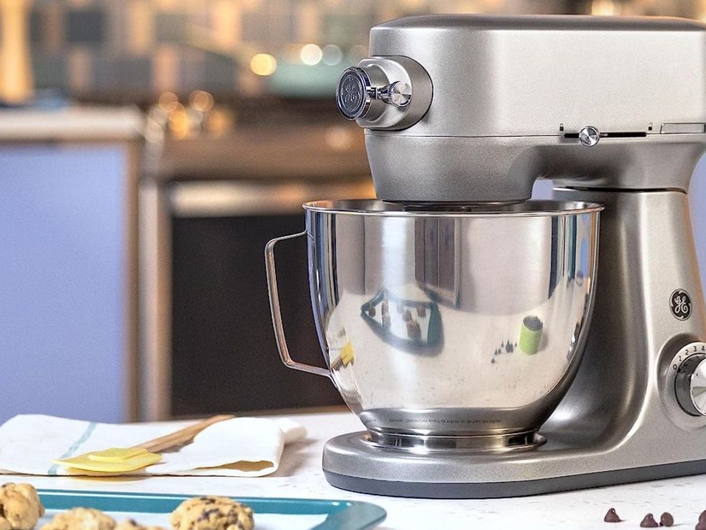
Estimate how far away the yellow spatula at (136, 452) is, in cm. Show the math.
Endpoints: (59, 465), (234, 417)
Physical size ≈ 13.0 cm
Apparent size = √((234 − 59)² + (465 − 417)²) = 181 px
Focal length ≈ 2500 px
Depth = focal length × physical size ÷ apparent size = 2500 × 13.0 ÷ 181 = 179.6 cm
